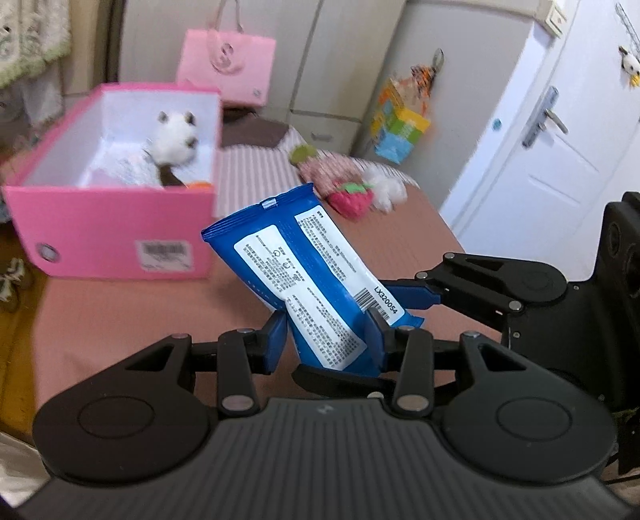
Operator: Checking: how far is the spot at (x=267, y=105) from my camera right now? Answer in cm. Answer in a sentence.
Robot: Looking through the camera, the spot at (x=267, y=105) is about 105.3 cm away.
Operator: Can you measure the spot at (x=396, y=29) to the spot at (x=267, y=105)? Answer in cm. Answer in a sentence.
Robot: The vector from the spot at (x=396, y=29) to the spot at (x=267, y=105) has a length of 65.5 cm.
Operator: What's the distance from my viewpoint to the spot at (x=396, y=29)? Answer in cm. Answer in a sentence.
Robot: The range from the camera to the spot at (x=396, y=29) is 99.6 cm.
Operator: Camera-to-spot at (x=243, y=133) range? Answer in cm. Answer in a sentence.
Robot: The spot at (x=243, y=133) sits 58.0 cm from the camera.
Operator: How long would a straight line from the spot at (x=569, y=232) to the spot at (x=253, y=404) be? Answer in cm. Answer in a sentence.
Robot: distance from the spot at (x=569, y=232) to the spot at (x=253, y=404) is roughly 159.2 cm
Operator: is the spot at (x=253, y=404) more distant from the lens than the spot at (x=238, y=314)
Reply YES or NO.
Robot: NO
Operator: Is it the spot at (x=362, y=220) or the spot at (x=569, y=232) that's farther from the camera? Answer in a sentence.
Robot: Of the spot at (x=362, y=220) and the spot at (x=569, y=232), the more distant from the viewpoint is the spot at (x=569, y=232).
